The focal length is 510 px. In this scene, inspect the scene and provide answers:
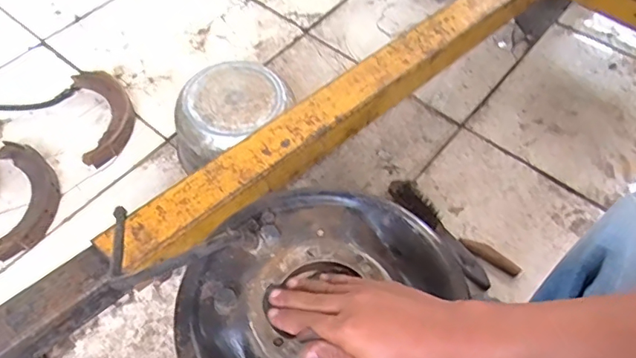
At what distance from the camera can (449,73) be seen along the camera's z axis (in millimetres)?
1053

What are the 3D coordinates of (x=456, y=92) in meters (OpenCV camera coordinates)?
(0.281, -0.175, 1.024)

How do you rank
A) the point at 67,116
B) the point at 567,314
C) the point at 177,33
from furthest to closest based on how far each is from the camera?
1. the point at 177,33
2. the point at 67,116
3. the point at 567,314

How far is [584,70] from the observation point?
1.06 meters

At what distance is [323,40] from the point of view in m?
1.10

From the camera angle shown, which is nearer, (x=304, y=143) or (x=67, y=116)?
(x=304, y=143)

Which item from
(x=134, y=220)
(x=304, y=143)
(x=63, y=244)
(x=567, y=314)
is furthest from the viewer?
(x=63, y=244)

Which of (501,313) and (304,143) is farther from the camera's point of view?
(304,143)

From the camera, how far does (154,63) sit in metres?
1.05

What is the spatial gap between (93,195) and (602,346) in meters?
0.81

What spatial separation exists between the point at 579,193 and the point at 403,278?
55.4 centimetres

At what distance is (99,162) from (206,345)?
0.57 metres

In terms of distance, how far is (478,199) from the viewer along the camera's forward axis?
90.1 centimetres

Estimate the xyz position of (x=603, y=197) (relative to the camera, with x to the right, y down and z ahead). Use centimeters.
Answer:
(50.7, 3.4, 89.8)

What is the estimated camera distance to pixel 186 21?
111.1cm

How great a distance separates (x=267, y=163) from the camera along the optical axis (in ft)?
2.39

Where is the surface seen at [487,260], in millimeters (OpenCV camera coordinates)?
(278, 133, 827)

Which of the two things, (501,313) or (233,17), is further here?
(233,17)

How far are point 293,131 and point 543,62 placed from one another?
0.64 metres

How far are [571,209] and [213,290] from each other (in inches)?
26.92

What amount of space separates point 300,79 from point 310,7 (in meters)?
0.20

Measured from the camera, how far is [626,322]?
0.33 m

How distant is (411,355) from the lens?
0.36 meters
